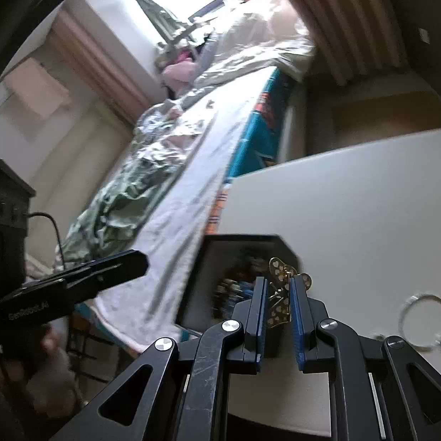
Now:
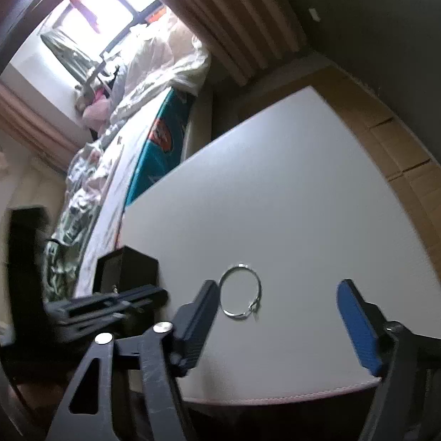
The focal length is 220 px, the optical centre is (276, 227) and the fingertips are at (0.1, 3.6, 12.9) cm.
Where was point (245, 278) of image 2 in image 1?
[435, 309]
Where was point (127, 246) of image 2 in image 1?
[278, 236]
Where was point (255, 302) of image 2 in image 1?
out of view
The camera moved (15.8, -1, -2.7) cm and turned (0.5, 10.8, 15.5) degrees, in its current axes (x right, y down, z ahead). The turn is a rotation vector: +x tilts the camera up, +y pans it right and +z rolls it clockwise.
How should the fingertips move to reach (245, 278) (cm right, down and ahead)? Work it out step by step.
In image 1: (435, 309)
Lens distortion: too large to triangulate
Depth by eye ≈ 20.4 cm
Right of the camera = (x - centre x) × depth / focal length = (245 - 276) × 20.4 / 220 = -2.9 cm
Down from the camera = (y - centre y) × depth / focal length = (278 - 227) × 20.4 / 220 = 4.7 cm
Offset = (right, down, depth) - fingertips = (-2.9, 4.7, 20.4) - (0.1, 3.6, 12.9) = (-3.0, 1.1, 7.5) cm
Between the fingers? no
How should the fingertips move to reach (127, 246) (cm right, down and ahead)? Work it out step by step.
In image 1: (278, 236)
Lens distortion: too large to triangulate
Depth by eye ≈ 23.3 cm
Right of the camera ≈ -19.1 cm
Down from the camera ≈ 2.5 cm
Offset = (right, down, depth) - fingertips = (-19.1, 2.5, 23.3) - (0.1, 3.6, 12.9) = (-19.2, -1.1, 10.4) cm
Between the fingers? no
